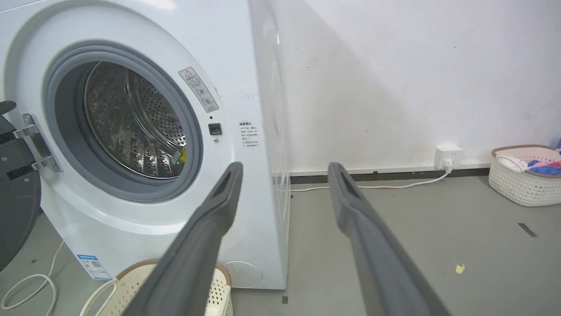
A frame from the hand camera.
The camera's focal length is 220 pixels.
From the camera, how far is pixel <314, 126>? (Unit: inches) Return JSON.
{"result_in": 36.4}
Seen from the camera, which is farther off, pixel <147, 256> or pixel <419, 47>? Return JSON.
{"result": "pixel <419, 47>"}
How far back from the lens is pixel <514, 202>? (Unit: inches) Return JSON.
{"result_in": 30.9}
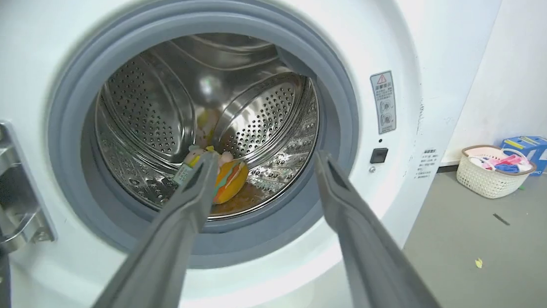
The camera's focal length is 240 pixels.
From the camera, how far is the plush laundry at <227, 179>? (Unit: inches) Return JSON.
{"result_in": 22.6}
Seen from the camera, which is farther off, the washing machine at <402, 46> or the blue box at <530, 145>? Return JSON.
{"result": "blue box"}
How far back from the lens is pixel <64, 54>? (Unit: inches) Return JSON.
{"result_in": 7.4}
